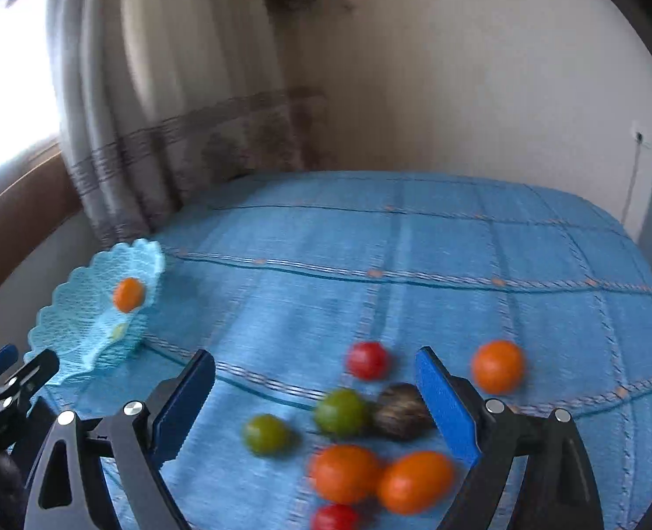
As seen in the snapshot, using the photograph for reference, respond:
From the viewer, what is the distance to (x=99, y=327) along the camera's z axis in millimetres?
242

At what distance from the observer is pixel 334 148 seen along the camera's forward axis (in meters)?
1.08

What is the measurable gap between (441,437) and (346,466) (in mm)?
70

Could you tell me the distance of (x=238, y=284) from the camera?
10.86 inches

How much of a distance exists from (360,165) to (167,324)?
3.388ft

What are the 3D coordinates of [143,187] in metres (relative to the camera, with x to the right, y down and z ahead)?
(-0.298, -0.131, 0.359)

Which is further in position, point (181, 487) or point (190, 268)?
point (190, 268)

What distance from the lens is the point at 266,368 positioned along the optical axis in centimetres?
19.6

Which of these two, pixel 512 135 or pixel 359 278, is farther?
pixel 512 135

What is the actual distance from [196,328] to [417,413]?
8.11 inches

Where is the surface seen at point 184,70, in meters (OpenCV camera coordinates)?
(-0.290, -0.416, 0.404)

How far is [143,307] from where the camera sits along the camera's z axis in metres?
0.19

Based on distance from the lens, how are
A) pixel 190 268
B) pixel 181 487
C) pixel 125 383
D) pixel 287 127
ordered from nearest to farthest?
1. pixel 181 487
2. pixel 125 383
3. pixel 190 268
4. pixel 287 127

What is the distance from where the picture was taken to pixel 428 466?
0.345 feet

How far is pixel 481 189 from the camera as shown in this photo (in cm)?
39.0

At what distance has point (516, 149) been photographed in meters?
0.81

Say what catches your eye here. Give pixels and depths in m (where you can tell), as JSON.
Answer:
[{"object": "orange fruit", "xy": [129, 294], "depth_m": 0.244}, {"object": "beige wall", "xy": [492, 97], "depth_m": 0.731}, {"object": "blue checked cloth", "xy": [404, 250], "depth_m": 0.285}, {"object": "dark brown fruit", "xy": [400, 411], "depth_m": 0.139}, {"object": "light-blue lattice basket", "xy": [80, 294]}]

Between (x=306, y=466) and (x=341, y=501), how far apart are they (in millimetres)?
38
